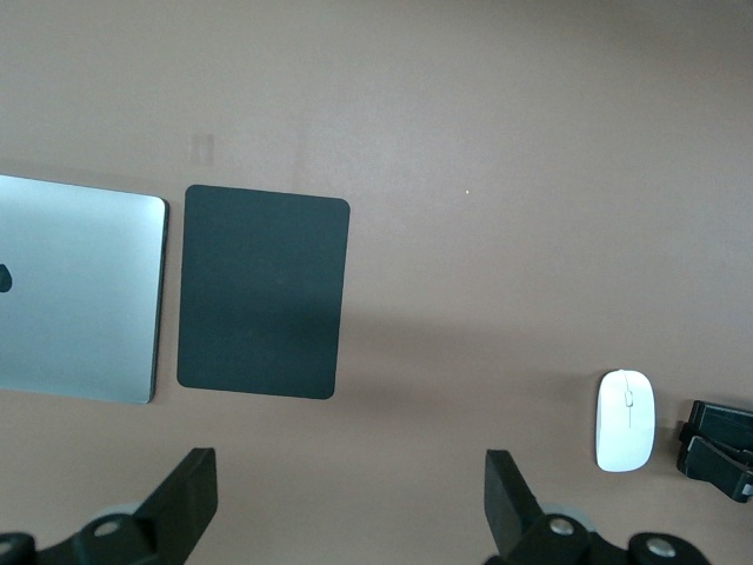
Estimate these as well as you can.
Prompt: Range to the silver laptop at pixel (82, 250)? Use cm.
Response: It's about 43.9 cm away.

Prompt: Checking: how far is the mouse at pixel (626, 412) from my camera right now? Use cm.
Response: 46.9 cm, roughly.

Prompt: What is the vertical displacement of the silver laptop at pixel (82, 250) from the gripper axis in the gripper frame? Use cm.
Response: You need 7.4 cm up.

Prompt: Sideways distance, fingertips to the silver laptop at pixel (82, 250)? Use cm.
Response: It comes to 27.9 cm to the left.

Prompt: Give me the side offset to the mouse at pixel (626, 412), measured from the fingertips. Use cm.
Response: 26.5 cm to the right, roughly.

